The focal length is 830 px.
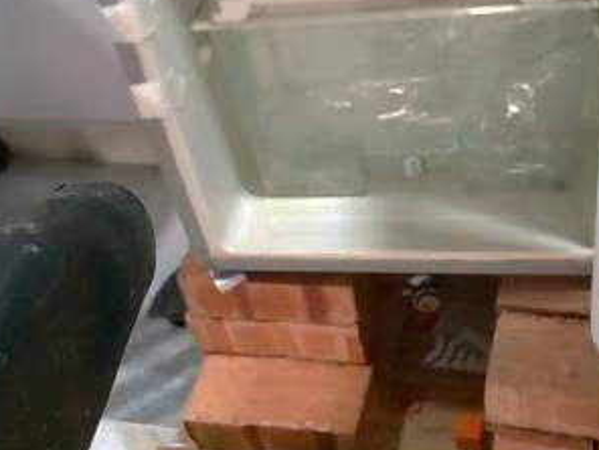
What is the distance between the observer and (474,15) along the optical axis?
0.708 m

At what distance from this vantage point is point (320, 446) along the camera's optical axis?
93.7 cm

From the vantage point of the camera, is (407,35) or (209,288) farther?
(209,288)

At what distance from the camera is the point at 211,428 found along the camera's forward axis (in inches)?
38.19

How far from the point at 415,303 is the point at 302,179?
0.268 meters

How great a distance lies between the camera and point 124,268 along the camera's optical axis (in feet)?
0.308

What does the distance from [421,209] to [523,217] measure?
106 millimetres

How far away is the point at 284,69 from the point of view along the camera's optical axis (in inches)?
32.20

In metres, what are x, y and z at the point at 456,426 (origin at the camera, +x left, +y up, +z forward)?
(-0.178, -0.228, 0.945)

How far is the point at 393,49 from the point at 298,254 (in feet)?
0.783

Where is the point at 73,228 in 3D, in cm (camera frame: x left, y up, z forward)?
(2.2, 0.0, 8.3)

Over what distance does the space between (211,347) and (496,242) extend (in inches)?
15.17

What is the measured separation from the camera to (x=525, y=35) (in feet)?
2.355

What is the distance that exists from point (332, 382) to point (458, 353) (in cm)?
16.5

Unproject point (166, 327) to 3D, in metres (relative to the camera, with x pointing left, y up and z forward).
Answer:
(0.185, -0.141, 1.176)

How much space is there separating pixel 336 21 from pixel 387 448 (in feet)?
1.597

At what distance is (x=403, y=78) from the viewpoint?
79.1 cm

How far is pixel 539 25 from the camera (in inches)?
27.80

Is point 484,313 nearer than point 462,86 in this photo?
No

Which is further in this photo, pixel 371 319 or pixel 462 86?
pixel 371 319

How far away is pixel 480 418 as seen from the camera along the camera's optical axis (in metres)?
0.934
